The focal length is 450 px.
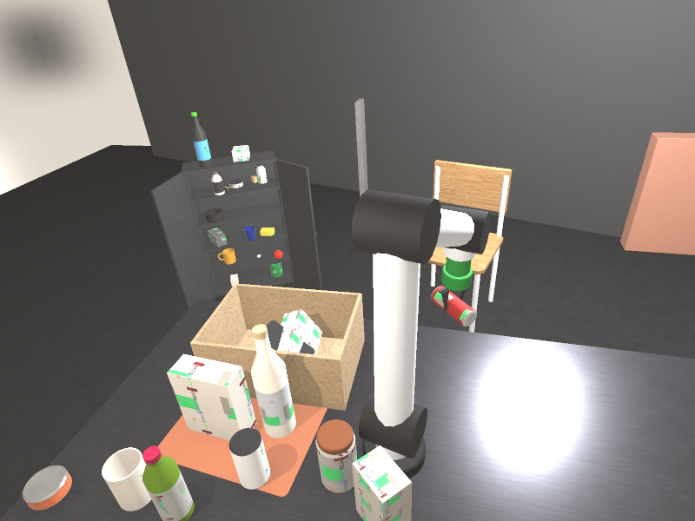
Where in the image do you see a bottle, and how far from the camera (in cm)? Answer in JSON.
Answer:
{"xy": [272, 387], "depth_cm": 96.4}

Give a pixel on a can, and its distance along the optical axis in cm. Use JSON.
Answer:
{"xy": [455, 307], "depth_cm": 123.2}

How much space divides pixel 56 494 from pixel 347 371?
670 mm

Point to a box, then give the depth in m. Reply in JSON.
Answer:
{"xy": [381, 488], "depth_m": 0.770}

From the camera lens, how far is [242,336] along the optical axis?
53.71 inches

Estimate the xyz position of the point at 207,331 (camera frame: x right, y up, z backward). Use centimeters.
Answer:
(-36.4, -18.3, -115.9)

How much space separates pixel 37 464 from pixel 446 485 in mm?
1956

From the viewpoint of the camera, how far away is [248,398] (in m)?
1.032

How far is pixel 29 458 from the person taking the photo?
201.8 centimetres

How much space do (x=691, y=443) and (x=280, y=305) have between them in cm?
103.7

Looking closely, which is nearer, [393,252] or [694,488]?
[393,252]

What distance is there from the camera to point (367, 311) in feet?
9.071

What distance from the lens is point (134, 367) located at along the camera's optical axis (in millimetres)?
2472

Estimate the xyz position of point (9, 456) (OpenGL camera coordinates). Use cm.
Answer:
(-153.8, -89.1, -203.3)

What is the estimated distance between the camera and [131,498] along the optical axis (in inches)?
35.62

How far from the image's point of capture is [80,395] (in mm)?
2322

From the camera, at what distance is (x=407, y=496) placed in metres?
0.790

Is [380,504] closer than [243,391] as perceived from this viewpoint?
Yes

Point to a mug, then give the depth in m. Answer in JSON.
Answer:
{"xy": [129, 486], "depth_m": 0.887}

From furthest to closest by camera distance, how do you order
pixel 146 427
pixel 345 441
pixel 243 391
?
1. pixel 146 427
2. pixel 243 391
3. pixel 345 441

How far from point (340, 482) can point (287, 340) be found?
36.6cm
